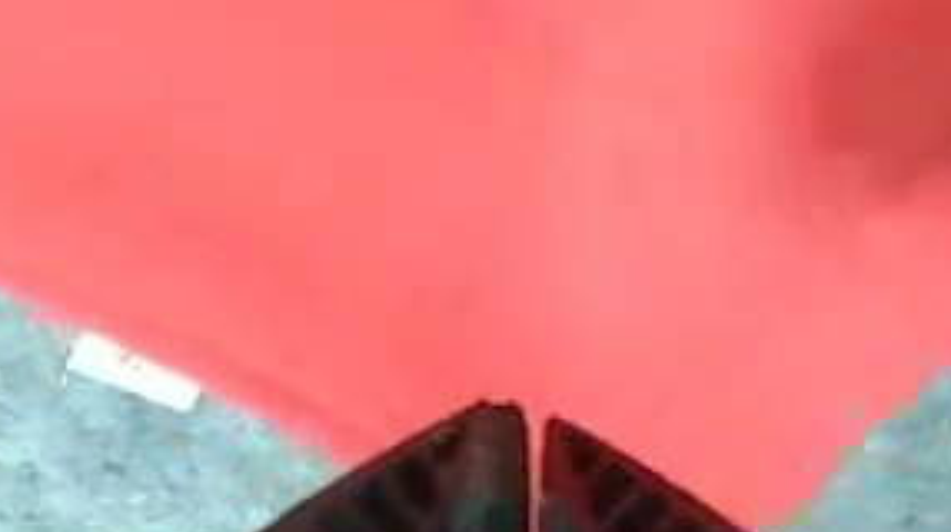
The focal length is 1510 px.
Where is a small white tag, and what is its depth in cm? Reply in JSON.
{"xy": [101, 357], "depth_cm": 21.2}
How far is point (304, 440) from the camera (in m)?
0.217
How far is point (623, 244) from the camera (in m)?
0.199
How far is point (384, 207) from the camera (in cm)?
19.5
